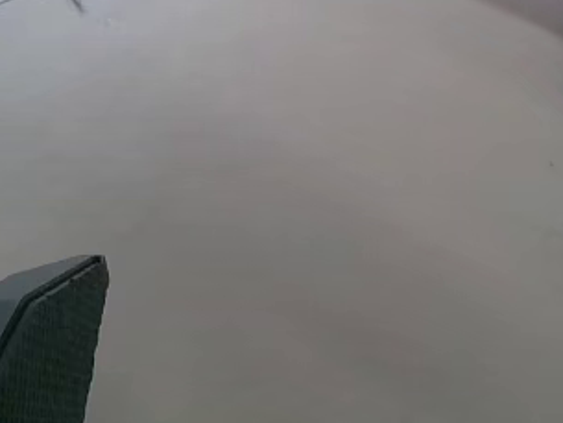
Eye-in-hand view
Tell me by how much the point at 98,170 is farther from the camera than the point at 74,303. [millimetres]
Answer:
106 mm
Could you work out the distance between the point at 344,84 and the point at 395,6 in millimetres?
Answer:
62 mm
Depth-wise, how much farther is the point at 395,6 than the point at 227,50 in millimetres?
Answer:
44 mm
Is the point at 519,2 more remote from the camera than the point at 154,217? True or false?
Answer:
True
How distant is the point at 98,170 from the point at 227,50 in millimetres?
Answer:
72 mm
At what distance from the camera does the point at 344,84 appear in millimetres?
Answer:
245 mm
